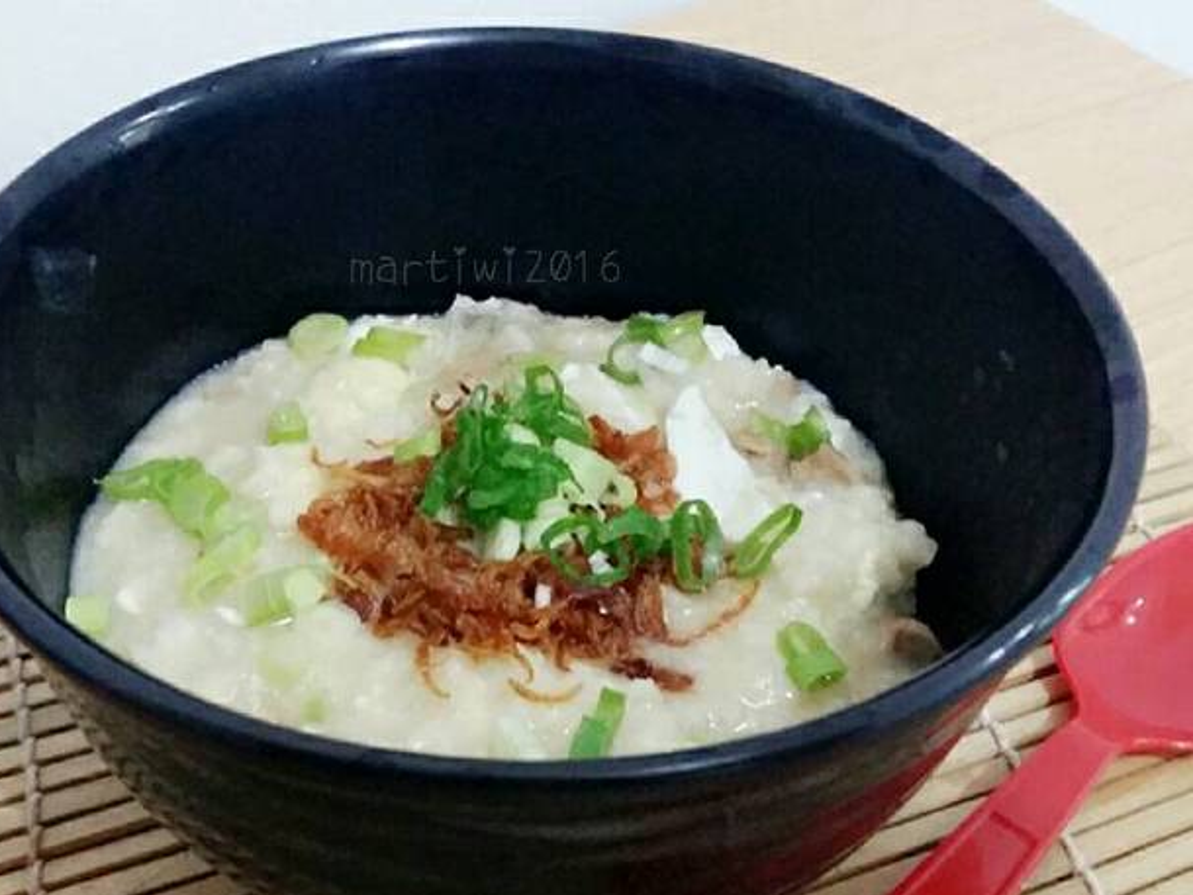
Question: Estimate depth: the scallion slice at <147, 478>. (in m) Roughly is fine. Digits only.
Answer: 0.35

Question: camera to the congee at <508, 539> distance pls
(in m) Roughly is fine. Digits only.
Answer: 0.32

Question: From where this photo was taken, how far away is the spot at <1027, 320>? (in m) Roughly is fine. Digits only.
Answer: 0.32

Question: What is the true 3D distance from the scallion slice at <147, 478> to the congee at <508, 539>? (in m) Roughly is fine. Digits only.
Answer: 0.05

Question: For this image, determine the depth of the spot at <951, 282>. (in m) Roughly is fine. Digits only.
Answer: 0.34

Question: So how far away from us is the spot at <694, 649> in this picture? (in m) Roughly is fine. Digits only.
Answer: 0.32

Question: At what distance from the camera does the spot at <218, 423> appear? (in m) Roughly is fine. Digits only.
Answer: 0.36

